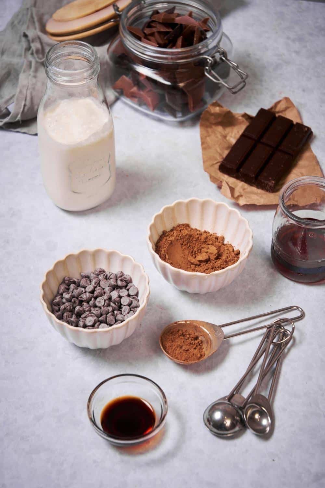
Along whichever side is longest, how long is the glass milk bottle?
A. 296 mm
B. 135 mm
C. 61 mm
D. 650 mm
B. 135 mm

How much is the width of the scalloped ceramic bowl at <86, 265>?
A. 49 mm
B. 82 mm
B. 82 mm

Can you tell whether the glass milk bottle is broader than 30 mm?
A. No
B. Yes
B. Yes

Hey, how wide's the bowl of chocolate chips at <95, 297>?
A. 119 mm
B. 82 mm
B. 82 mm

